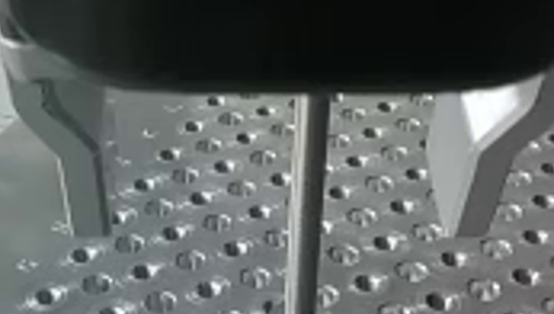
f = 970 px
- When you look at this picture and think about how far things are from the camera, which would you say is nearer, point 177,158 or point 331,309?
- Pretty sure it's point 331,309.
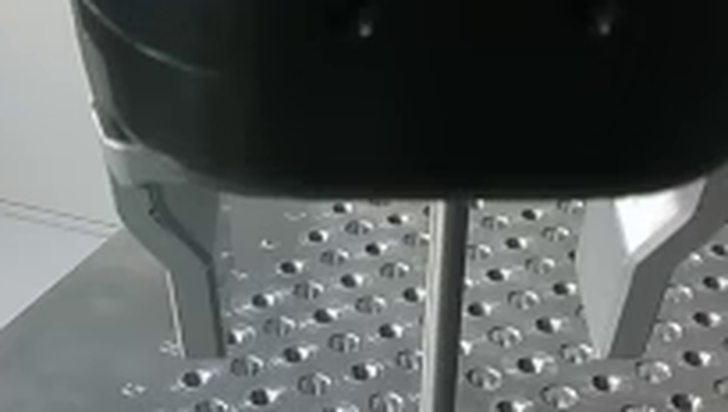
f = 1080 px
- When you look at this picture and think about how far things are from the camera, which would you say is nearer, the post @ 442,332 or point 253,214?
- Pretty sure it's the post @ 442,332.
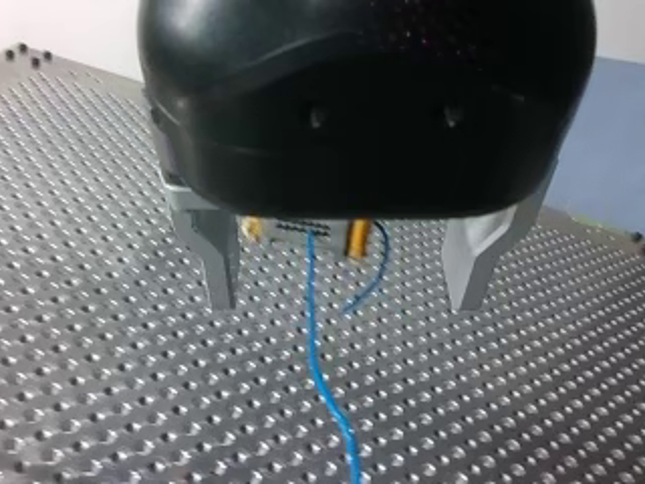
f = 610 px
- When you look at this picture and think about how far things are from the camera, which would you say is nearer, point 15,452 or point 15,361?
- Pretty sure it's point 15,452.
